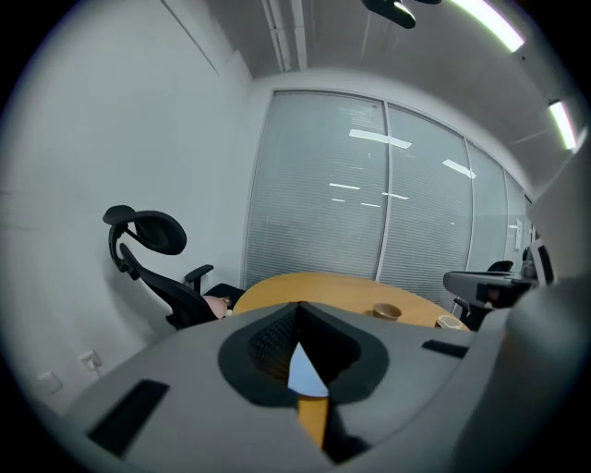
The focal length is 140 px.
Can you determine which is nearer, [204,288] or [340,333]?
[340,333]

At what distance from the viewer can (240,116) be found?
1.008 metres

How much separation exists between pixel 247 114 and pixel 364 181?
1209 millimetres

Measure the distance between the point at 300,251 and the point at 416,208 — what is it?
0.987 m

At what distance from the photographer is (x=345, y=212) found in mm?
983

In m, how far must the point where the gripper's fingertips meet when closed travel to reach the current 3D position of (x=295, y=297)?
0.487

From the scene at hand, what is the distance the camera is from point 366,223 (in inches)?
38.06

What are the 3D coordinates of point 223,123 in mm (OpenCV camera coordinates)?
(-590, -919, 865)

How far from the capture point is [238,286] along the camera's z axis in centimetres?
106.8

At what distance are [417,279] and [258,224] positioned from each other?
1.386 m

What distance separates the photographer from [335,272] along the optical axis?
100.6 centimetres

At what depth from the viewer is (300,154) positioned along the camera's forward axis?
1.001 m

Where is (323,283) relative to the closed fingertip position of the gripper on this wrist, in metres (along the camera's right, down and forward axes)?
(0.141, 0.207, 0.638)

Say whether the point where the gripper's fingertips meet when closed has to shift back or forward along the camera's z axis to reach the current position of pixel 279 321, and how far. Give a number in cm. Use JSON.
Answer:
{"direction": "back", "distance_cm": 3.2}

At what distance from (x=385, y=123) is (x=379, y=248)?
3.575 ft

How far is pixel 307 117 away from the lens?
97.2cm

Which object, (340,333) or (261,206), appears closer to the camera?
(340,333)

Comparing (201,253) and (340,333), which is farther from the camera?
(201,253)

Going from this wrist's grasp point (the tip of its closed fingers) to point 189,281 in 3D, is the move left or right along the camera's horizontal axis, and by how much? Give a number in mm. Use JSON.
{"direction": "left", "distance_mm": 693}

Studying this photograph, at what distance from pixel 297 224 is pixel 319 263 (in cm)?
34.0

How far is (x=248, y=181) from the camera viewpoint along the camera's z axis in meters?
1.024

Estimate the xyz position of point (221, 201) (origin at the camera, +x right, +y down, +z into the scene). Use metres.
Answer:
(-0.626, -0.288, 1.051)

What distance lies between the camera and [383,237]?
3.103 ft

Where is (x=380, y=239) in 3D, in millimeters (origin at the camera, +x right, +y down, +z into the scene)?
(631, 23, 955)

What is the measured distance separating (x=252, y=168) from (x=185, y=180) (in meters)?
0.512
